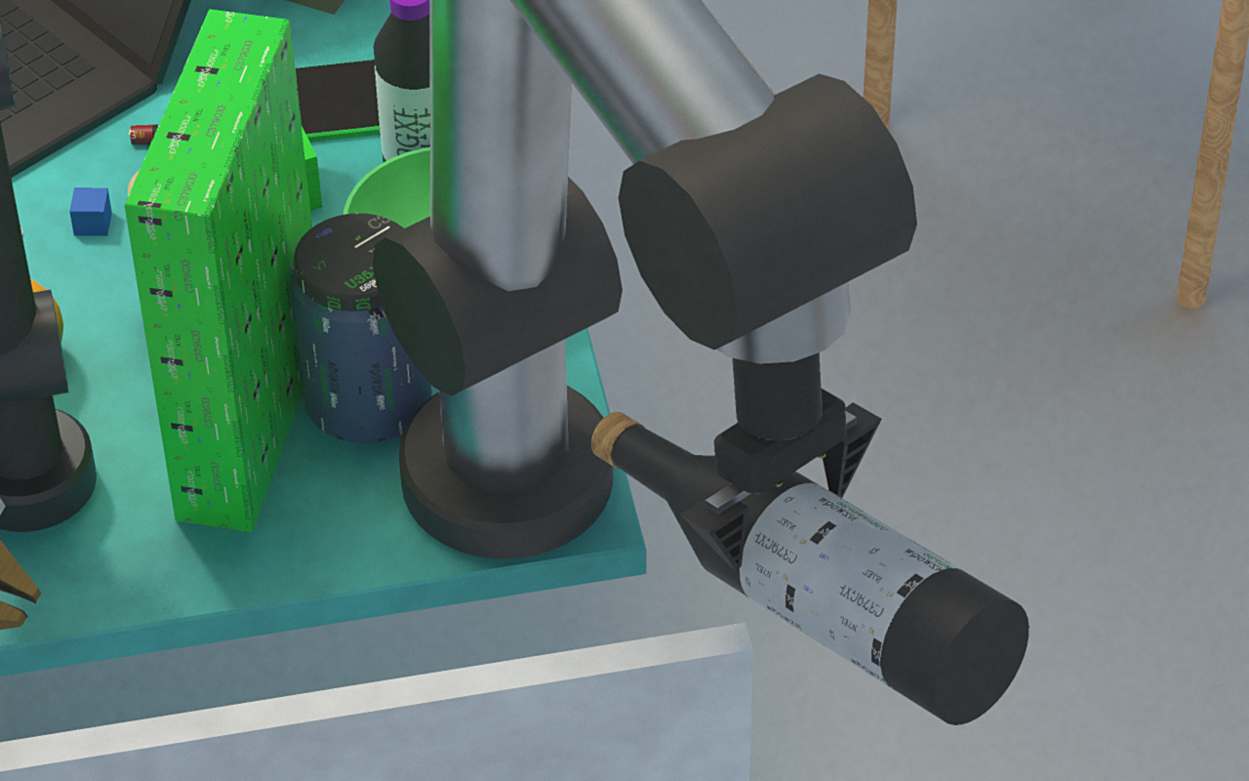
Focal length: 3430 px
Which one is farther, camera-wise: the cube near (x=91, y=211) or the bottle near (x=845, y=579)? Answer: The cube.
Which one is farther, camera-wise: the spot at pixel (x=649, y=507) or the spot at pixel (x=124, y=368)? Answer: The spot at pixel (x=649, y=507).
Which one is farther, camera-wise: the spot at pixel (x=693, y=332) or the jar near (x=350, y=334)? Answer: The jar near (x=350, y=334).
Which one is farther, camera-wise: the spot at pixel (x=1068, y=70) or the spot at pixel (x=188, y=483)? Answer: The spot at pixel (x=1068, y=70).
Give the depth of the box near (x=223, y=267) relative to the camera. A rough figure will do. Answer: 7 ft.
Estimate the distance between the camera and the spot at pixel (x=196, y=358). A rough figure will do. Answer: 7 ft.
What's the z-distance of the spot at pixel (x=356, y=473) from the camera? A rough figure will do. Answer: 8 ft.
